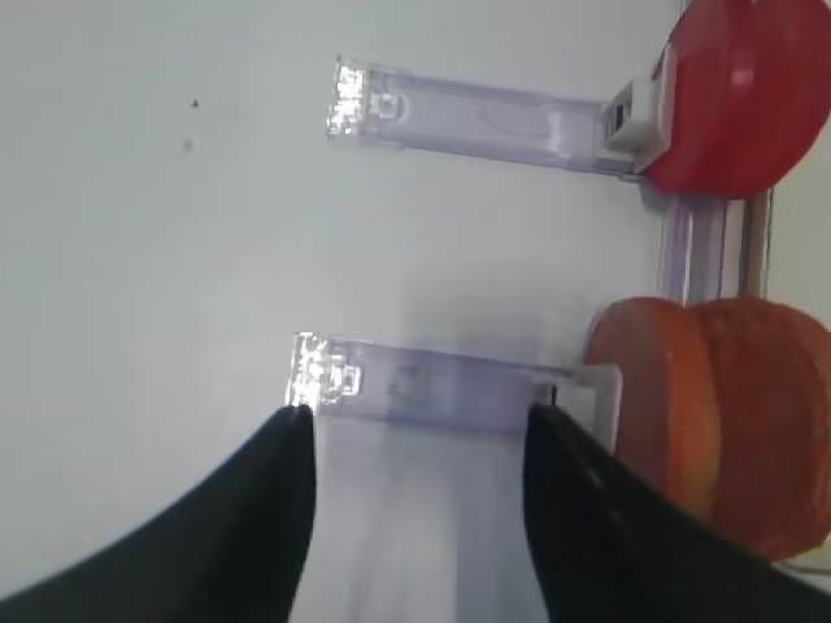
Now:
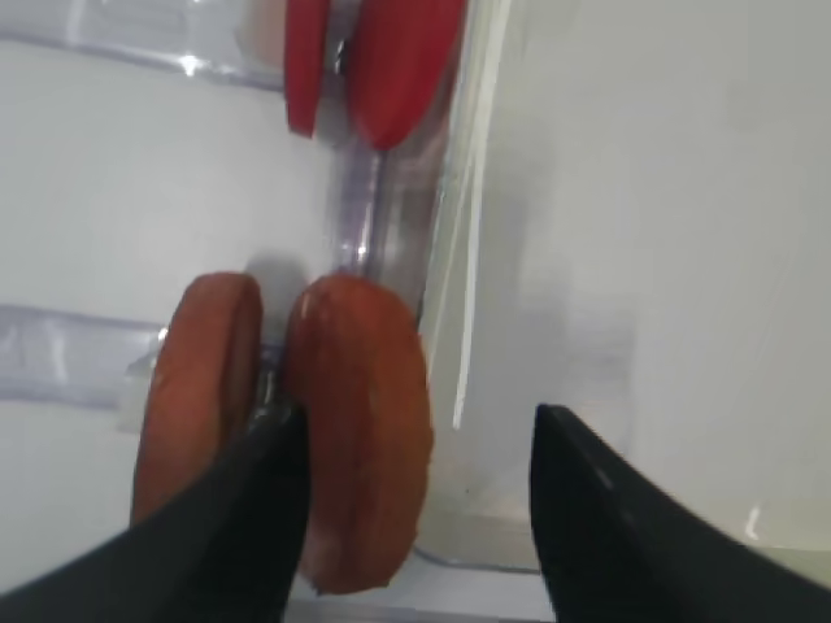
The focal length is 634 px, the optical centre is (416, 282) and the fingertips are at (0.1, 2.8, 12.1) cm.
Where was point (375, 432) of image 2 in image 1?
[826, 393]
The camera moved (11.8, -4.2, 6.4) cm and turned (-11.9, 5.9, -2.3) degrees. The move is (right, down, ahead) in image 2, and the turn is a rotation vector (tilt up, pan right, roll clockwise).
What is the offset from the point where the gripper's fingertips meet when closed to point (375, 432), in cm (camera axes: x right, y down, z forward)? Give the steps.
Same point in image 1: (826, 393)
Lens distortion: small
Corrected for the turn = (826, 393) rotated by (11.9, -5.9, 2.3) degrees = (731, 272)
Shift in x = 731 - 375 = 356 px
Pixels from centre = 731 - 416 = 315 px
Depth = (focal length * move right - pixels from centre * move ahead) / shift = (634 * 11.8 - 315 * 6.4) / 356 = (7481.2 - 2016) / 356 = 5465.2 / 356 = 15.4 cm
Right of the camera = (x - centre x) * depth / focal length = (375 - 416) * 15.4 / 634 = -1.0 cm
Down from the camera = (y - centre y) * depth / focal length = (432 - 282) * 15.4 / 634 = 3.6 cm
From the fingertips = (right, down, depth) - fingertips = (-1.0, 3.6, 15.4) - (0.1, 2.8, 12.1) = (-1.1, 0.8, 3.3) cm
Is that point where the fingertips would close? no
